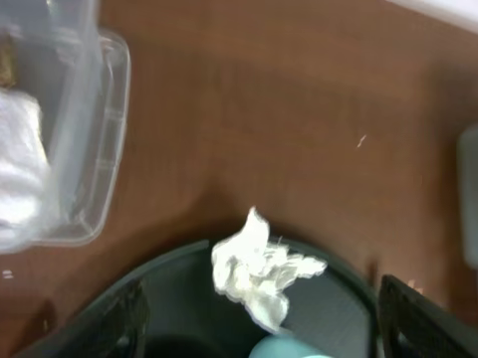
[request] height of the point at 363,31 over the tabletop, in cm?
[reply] 0.0 cm
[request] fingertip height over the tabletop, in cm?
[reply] 22.1 cm
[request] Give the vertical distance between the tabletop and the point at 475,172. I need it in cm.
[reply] 2.2 cm
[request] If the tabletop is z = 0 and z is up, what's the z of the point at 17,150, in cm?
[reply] 2.6 cm
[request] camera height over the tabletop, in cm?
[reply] 31.7 cm
